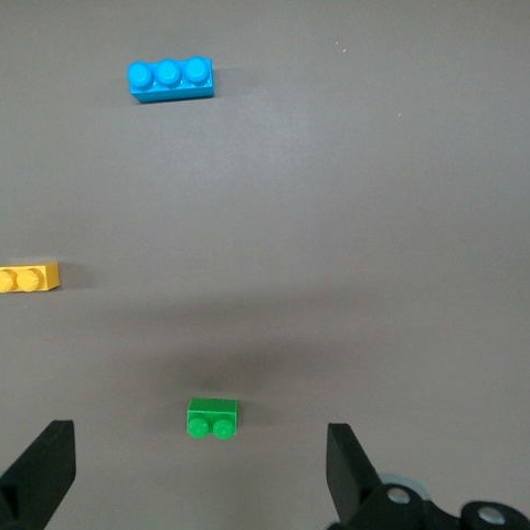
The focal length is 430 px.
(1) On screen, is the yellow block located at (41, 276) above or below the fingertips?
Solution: Above
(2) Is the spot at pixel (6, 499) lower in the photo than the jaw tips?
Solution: Yes
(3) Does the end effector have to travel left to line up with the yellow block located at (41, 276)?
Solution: Yes
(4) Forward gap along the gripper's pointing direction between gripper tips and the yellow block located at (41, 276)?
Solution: 35.1 centimeters
